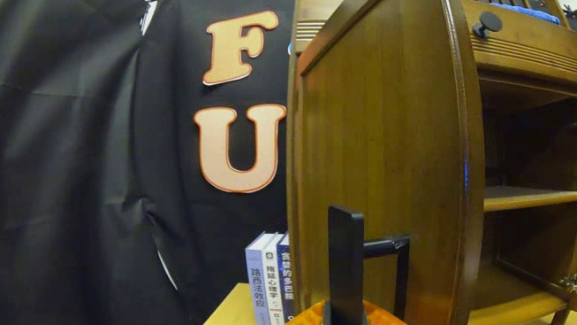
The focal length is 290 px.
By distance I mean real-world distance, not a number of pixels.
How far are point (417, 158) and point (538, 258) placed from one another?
0.646 m

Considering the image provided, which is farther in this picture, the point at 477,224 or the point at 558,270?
the point at 558,270

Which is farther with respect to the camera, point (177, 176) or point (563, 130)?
point (177, 176)

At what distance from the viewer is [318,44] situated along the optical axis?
0.288 m

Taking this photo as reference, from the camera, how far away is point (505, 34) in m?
0.295

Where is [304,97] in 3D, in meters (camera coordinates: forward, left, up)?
(0.355, -0.019, 0.094)

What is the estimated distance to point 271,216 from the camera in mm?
902

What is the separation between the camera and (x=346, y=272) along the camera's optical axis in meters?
0.108

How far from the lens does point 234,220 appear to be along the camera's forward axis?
922mm

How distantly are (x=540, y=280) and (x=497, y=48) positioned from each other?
1.936ft

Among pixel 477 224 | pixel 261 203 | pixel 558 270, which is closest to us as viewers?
pixel 477 224

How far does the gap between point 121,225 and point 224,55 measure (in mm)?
716

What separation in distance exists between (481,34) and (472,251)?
37.5 cm

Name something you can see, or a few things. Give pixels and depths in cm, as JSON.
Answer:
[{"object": "dark knob", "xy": [486, 26], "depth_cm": 26.4}, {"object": "wooden shoe cabinet", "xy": [534, 63], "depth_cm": 28.7}]

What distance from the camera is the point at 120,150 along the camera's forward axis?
2.713 ft

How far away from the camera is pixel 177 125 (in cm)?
94.1

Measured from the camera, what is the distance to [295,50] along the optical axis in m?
0.352

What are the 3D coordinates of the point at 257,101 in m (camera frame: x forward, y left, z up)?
(0.886, 0.104, 0.220)
